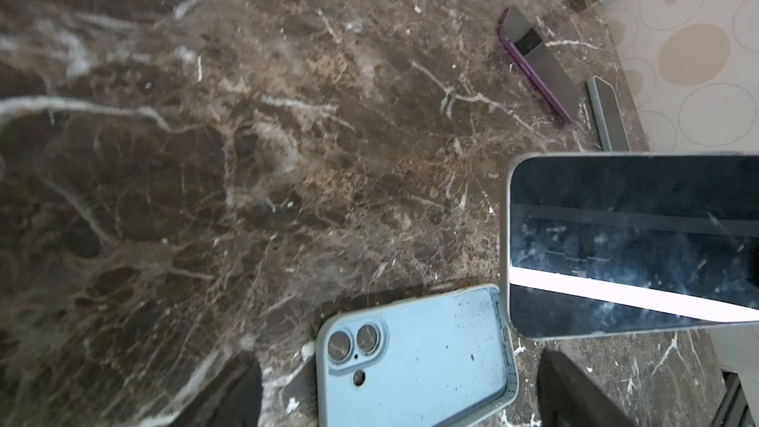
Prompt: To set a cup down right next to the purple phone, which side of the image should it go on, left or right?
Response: right

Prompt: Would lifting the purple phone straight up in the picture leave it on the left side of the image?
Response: no

